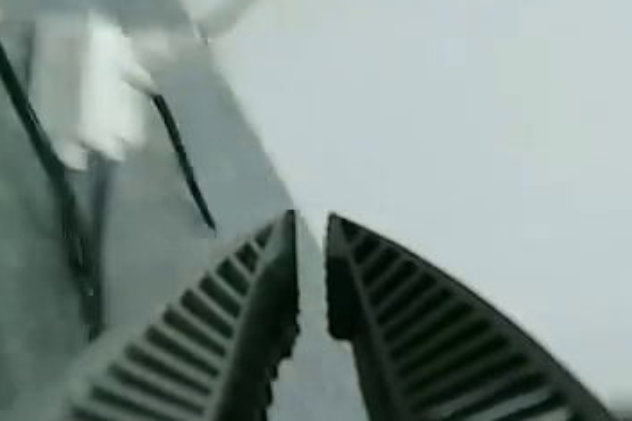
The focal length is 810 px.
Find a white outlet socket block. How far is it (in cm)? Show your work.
Pixel: (90, 81)
Opposite edges: (89, 13), (89, 149)
Span in the image = 149 - 13 = 136 px
Real span ~ 5.4 cm
Depth = focal length * real span / span in the image = 810 * 5.4 / 136 = 32.2 cm
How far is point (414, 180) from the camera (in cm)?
64.4
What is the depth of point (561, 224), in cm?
65.7
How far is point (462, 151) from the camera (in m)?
0.624
